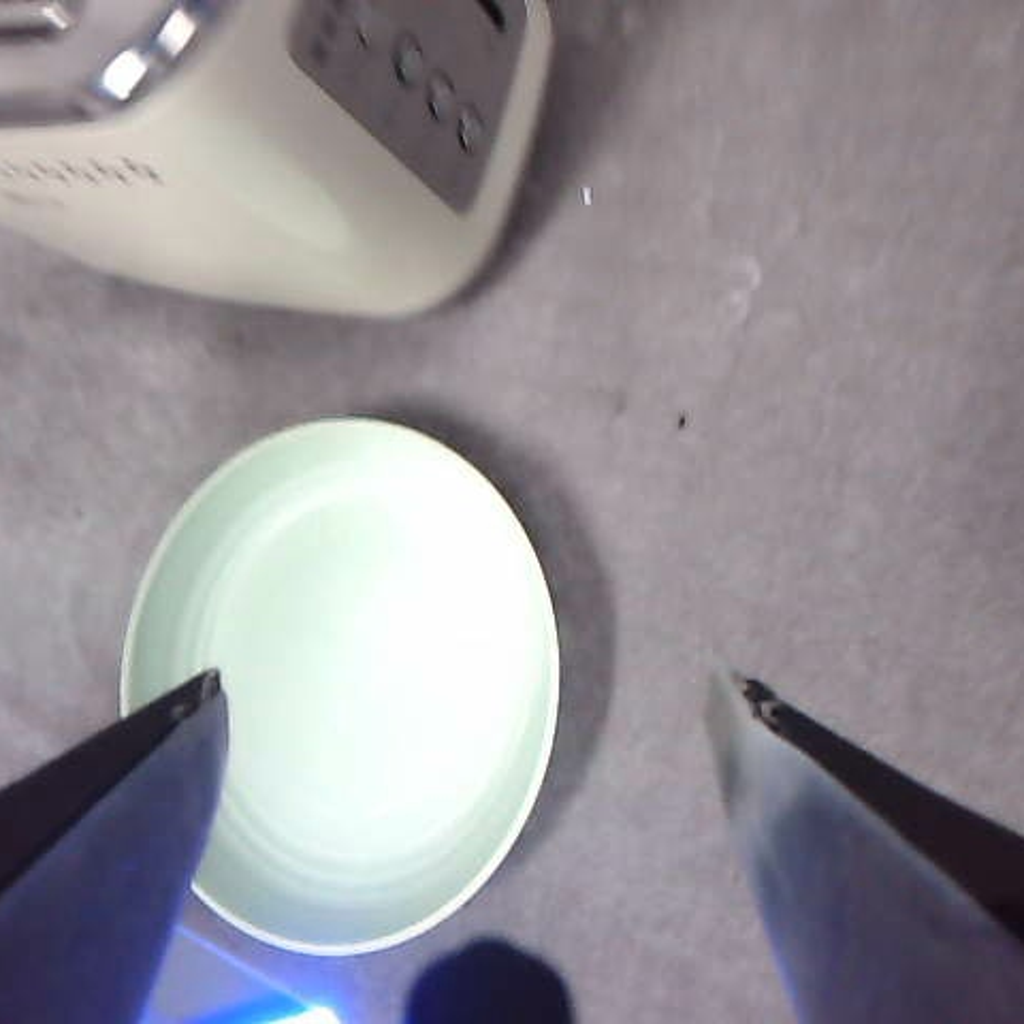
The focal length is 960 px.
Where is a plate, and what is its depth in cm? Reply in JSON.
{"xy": [342, 683], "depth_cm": 38.3}
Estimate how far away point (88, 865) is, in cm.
9.0
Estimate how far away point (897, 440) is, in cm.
31.3
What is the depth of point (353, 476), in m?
0.392
